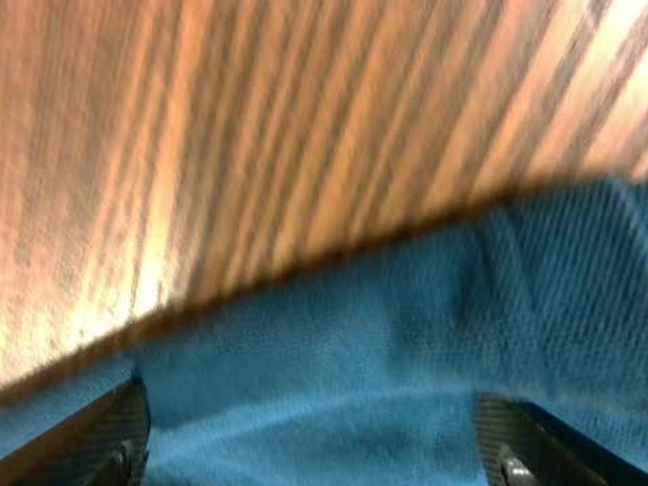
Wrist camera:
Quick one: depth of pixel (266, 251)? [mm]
Maybe 91 mm.

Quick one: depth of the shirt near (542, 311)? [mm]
Maybe 83 mm.

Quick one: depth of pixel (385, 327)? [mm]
Maybe 91 mm.

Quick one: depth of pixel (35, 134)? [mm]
Maybe 89 mm.

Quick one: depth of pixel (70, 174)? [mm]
Maybe 91 mm.

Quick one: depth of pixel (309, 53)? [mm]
Maybe 76 mm.

